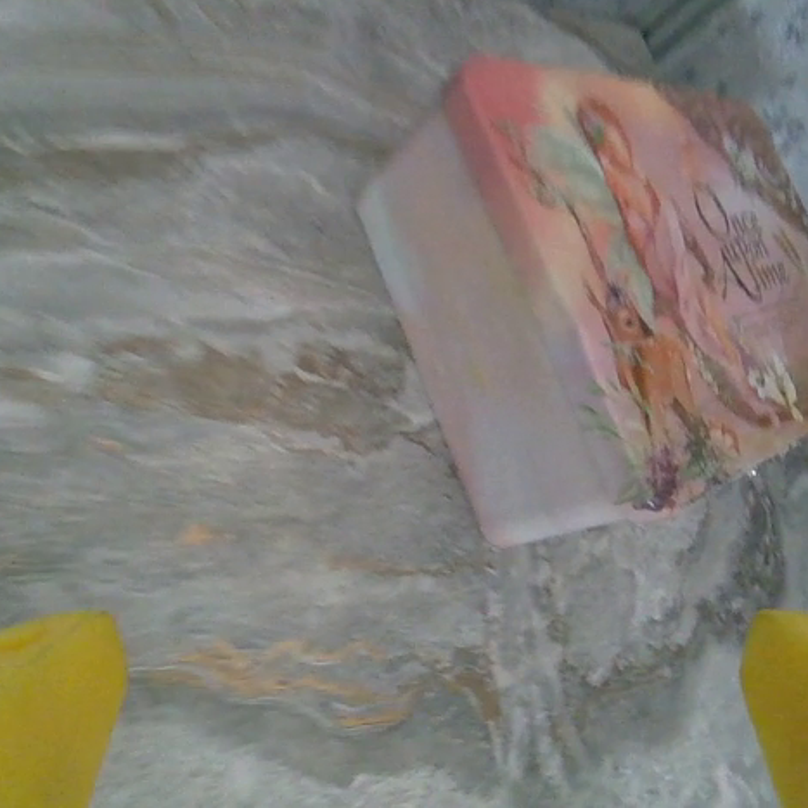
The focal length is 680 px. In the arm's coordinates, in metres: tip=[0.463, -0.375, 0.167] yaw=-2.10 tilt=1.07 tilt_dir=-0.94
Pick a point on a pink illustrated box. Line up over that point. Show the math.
Pink illustrated box: pixel (630, 322)
Where the gripper would land: (141, 691)
Error right in the image ≈ 0.123 m
Error up in the image ≈ 0.122 m
Image right, in the arm's axes = (cos(yaw), sin(yaw)) = (cos(-2.10), sin(-2.10)) = (-0.505, -0.863)
Image up, in the arm's axes = (-sin(yaw), cos(yaw)) = (0.863, -0.505)
Move = error right × image right + error up × image up = 0.123 × (-0.505, -0.863) + 0.122 × (0.863, -0.505) = (0.043, -0.168) m
Target = tip + move = (0.463, -0.375) + (0.043, -0.168) = (0.506, -0.543) m
Length of the move = √(0.043² + (-0.168)²) = 0.173 m
Lined up before moving (within 0.02 m)? 0.173 ≥ 0.02, so no
